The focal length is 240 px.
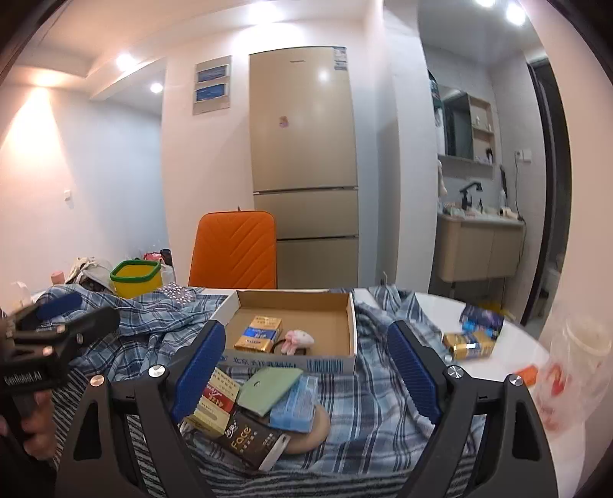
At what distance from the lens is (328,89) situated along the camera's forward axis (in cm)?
93.8

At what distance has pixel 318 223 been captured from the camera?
1143 mm

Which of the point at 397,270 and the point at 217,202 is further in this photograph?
the point at 217,202

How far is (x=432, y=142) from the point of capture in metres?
1.051

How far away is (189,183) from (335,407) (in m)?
1.807

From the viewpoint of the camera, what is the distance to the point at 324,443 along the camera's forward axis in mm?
191

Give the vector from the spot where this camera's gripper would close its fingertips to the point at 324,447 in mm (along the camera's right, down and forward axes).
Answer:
(18, 161, 57)

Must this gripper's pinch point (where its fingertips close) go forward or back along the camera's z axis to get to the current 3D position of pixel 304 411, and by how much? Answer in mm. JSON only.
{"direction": "forward", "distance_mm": 67}

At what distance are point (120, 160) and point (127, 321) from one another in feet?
10.207

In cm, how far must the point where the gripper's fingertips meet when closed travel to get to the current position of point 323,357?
18.3

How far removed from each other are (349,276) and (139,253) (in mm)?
2981

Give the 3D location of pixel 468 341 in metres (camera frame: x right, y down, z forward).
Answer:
(0.259, 0.133, 0.293)

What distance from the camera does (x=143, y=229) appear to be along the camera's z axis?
275.5 centimetres

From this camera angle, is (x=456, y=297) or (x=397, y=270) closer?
(x=397, y=270)

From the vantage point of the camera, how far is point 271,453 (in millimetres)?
158

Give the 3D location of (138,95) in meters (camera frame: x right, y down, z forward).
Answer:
(-2.072, -2.012, 1.794)

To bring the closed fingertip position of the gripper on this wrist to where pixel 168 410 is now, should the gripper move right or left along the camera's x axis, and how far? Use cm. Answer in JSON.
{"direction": "left", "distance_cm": 4.4}

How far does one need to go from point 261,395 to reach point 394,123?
1.367 metres

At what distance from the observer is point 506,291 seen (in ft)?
4.820

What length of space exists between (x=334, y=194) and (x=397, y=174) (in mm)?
399

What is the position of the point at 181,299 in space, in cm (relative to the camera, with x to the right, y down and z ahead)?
(-29.3, 9.7, 49.3)

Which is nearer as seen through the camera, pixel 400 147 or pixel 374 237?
pixel 400 147

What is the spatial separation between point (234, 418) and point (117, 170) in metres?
3.316

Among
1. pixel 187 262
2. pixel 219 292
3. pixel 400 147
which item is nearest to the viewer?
pixel 219 292

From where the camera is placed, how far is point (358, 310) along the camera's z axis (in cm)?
42.5

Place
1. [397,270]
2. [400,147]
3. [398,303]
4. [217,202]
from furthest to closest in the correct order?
[217,202] > [397,270] > [400,147] > [398,303]

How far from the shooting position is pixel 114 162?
2064mm
